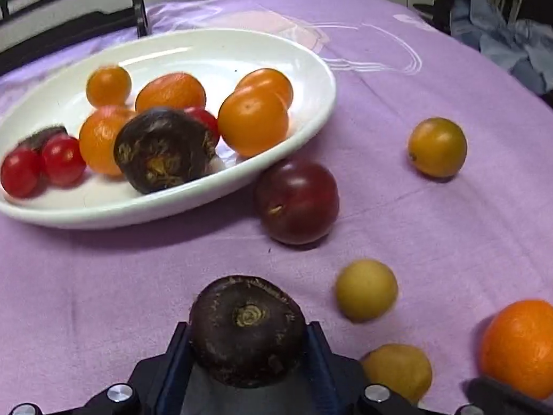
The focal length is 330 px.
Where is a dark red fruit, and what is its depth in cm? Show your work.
Pixel: (298, 202)
Endpoints: (254, 202), (339, 202)
Size in pixels = 339 − 254 = 85 px
Real size ≈ 3.7 cm
Distance = focal length × real size ÷ size in pixels = 330 × 3.7 ÷ 85 = 14.4 cm
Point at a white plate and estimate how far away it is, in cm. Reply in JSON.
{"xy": [218, 57], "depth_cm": 26.4}
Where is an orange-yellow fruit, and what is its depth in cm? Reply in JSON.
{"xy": [108, 86], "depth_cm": 20.5}
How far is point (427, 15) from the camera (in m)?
0.83
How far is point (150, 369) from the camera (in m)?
0.09
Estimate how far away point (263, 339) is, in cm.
10.5
